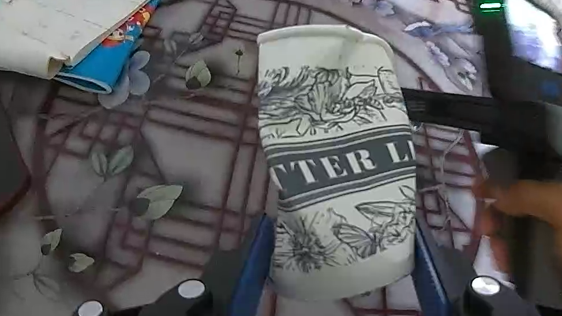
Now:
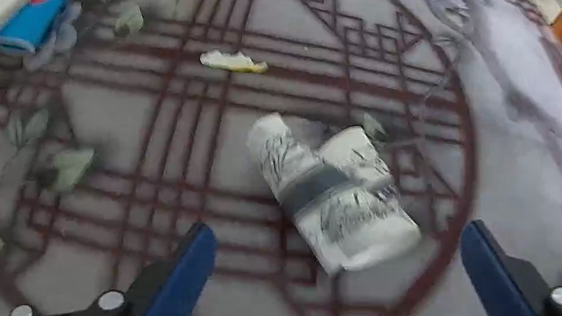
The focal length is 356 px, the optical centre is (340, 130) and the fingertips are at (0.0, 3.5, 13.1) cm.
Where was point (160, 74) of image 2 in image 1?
[233, 125]
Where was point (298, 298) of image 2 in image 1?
[356, 304]
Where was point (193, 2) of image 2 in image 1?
[252, 61]
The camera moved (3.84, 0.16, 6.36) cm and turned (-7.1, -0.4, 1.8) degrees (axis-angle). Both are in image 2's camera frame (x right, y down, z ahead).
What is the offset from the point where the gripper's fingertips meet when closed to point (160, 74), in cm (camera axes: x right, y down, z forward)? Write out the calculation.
Same point in image 1: (233, 125)
Lens distortion: too large to triangulate
Depth by eye ≈ 22.7 cm
Right of the camera ≈ -12.8 cm
Down from the camera ≈ -3.9 cm
From the fingertips = (right, down, depth) - fingertips = (-12.8, -3.9, 22.7) - (0.0, 3.5, 13.1) = (-12.8, -7.4, 9.6) cm
Between the fingers? no
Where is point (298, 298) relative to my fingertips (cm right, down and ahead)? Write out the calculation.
Same point in image 1: (356, 304)
Lens distortion: too large to triangulate
Depth by eye ≈ 17.4 cm
Right of the camera ≈ -2.3 cm
Down from the camera ≈ 9.0 cm
From the fingertips = (right, down, depth) - fingertips = (-2.3, 9.0, 17.4) - (0.0, 3.5, 13.1) = (-2.3, 5.5, 4.3) cm
Between the fingers? no
